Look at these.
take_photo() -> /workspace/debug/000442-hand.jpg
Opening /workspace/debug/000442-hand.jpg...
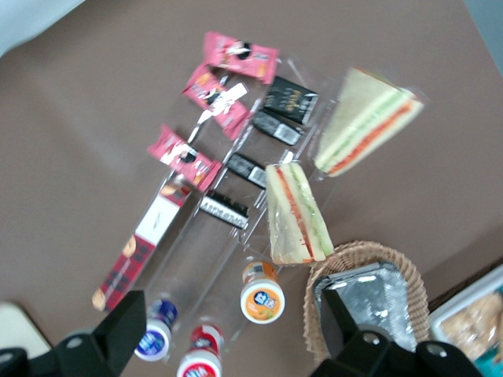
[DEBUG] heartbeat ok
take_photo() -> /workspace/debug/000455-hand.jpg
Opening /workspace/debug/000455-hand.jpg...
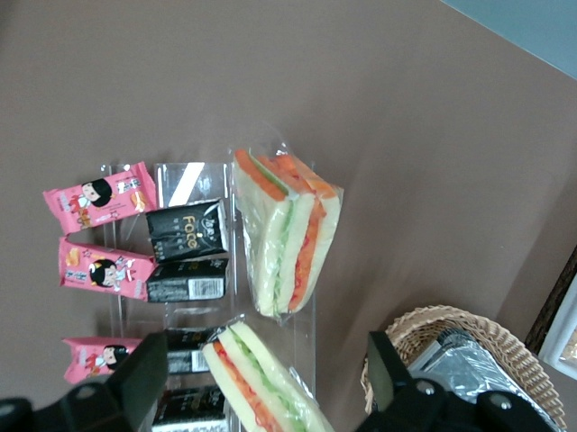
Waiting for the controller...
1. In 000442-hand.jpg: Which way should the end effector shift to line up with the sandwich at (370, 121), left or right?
right
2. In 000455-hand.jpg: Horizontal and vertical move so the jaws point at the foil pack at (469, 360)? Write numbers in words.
right by two hundred twenty-six millimetres / down by one hundred fifty-eight millimetres
